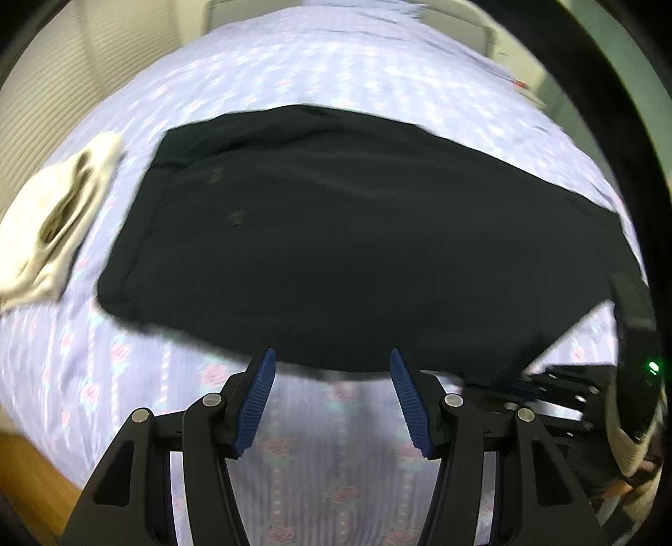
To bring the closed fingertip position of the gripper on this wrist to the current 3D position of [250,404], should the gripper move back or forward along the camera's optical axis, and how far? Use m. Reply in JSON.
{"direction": "back", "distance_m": 0.049}

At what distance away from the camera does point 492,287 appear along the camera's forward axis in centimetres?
21.0

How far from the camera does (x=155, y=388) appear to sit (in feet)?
0.492

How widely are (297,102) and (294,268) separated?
292 mm

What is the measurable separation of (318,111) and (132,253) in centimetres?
24.6

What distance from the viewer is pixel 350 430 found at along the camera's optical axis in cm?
15.8

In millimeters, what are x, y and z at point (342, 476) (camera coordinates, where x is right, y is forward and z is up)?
(7, 143, -131)

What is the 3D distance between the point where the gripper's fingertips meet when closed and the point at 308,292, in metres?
0.069

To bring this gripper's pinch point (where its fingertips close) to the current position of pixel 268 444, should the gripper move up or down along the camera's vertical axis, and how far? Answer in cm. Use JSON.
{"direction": "down", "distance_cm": 7.1}

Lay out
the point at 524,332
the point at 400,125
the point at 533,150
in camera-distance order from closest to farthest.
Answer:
the point at 524,332 → the point at 400,125 → the point at 533,150

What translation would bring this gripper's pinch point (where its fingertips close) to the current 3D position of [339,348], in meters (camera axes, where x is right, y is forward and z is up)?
(0.006, 0.048, -0.009)

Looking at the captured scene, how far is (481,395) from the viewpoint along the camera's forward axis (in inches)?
6.07

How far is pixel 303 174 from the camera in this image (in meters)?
0.232

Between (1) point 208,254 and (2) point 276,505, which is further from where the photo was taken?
(1) point 208,254

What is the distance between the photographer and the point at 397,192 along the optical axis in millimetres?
236

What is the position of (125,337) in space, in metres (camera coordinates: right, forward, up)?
(-0.171, 0.162, -0.043)

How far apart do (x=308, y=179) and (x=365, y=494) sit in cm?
26.7

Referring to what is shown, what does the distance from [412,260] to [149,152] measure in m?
0.359

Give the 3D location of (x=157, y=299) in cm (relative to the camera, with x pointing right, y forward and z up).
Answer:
(-14.0, 17.5, -1.1)

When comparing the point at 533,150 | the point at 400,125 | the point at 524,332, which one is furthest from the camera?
the point at 533,150

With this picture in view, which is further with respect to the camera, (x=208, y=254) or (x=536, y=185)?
(x=536, y=185)

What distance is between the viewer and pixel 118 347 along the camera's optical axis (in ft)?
0.518

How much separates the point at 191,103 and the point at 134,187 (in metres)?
0.219

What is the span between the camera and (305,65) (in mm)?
408

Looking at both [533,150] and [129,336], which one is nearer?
[129,336]

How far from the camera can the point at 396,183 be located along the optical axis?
0.788ft
